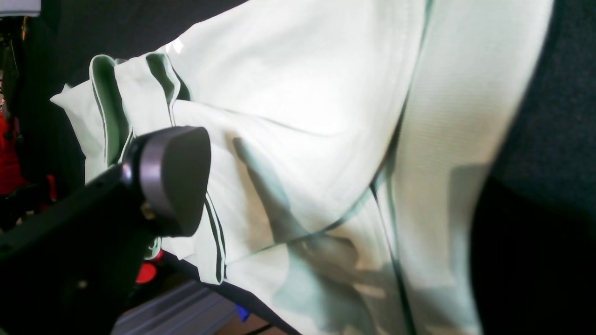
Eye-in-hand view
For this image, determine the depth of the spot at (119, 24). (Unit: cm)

21.0

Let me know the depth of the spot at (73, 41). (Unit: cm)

27.7

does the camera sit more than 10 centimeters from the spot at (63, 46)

yes

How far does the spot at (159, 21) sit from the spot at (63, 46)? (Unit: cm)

22.6

